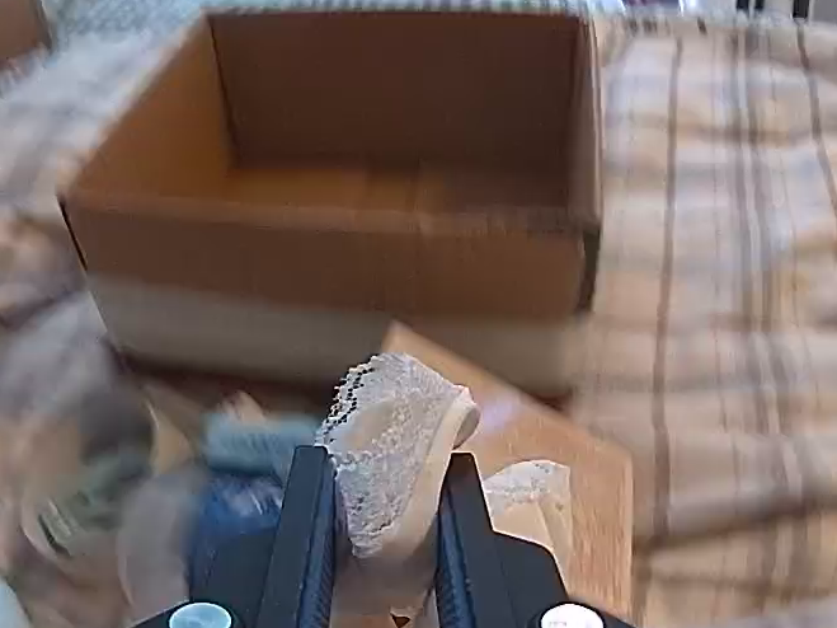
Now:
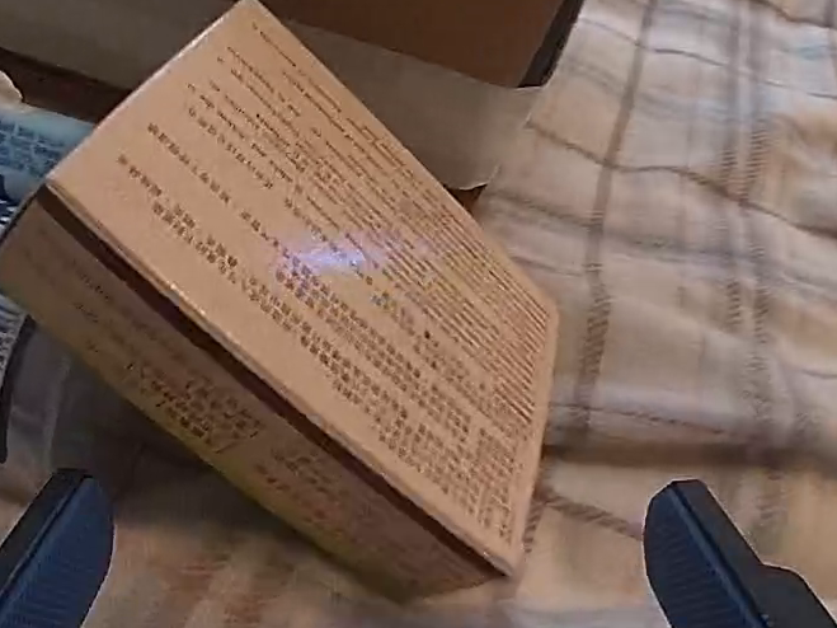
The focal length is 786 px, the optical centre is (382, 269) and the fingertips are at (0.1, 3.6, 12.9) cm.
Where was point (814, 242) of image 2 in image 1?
[825, 336]
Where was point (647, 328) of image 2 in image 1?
[696, 452]
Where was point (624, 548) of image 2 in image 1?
[707, 593]
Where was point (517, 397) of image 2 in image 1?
[611, 522]
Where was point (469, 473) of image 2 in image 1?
[587, 574]
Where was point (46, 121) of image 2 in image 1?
[290, 426]
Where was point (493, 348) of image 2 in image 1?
[590, 497]
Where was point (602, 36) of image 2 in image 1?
[637, 220]
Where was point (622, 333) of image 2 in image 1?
[680, 460]
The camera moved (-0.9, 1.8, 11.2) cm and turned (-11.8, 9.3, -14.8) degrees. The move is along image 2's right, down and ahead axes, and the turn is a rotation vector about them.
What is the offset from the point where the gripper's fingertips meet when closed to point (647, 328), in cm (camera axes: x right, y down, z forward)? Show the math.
Match in image 1: (696, 452)
Lens distortion: too large to triangulate
Depth by eye ≈ 19.9 cm
Right of the camera ≈ 7.0 cm
Down from the camera ≈ 1.5 cm
Offset = (right, down, depth) - fingertips = (7.0, 1.5, 19.9) - (0.1, 3.6, 12.9) = (6.9, -2.1, 7.0) cm
Between the fingers? no
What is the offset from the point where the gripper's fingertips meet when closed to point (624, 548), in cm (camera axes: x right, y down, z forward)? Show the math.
Match in image 1: (707, 593)
Lens distortion: too large to triangulate
Depth by eye ≈ 16.6 cm
Right of the camera ≈ 5.5 cm
Down from the camera ≈ 6.4 cm
Offset = (right, down, depth) - fingertips = (5.5, 6.4, 16.6) - (0.1, 3.6, 12.9) = (5.4, 2.8, 3.7) cm
Between the fingers? no
